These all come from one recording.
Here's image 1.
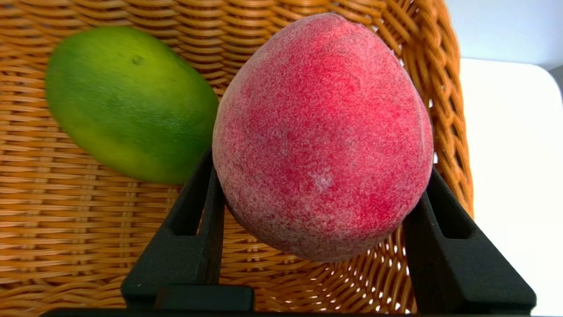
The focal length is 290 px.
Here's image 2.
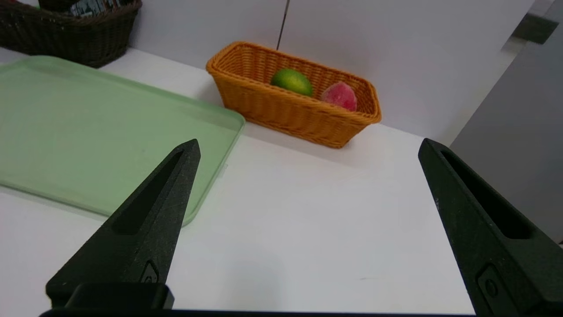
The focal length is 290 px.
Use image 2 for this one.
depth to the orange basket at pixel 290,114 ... 18 inches
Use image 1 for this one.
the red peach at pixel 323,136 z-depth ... 3 inches
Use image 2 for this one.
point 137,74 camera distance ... 21 inches
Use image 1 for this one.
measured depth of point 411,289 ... 5 inches
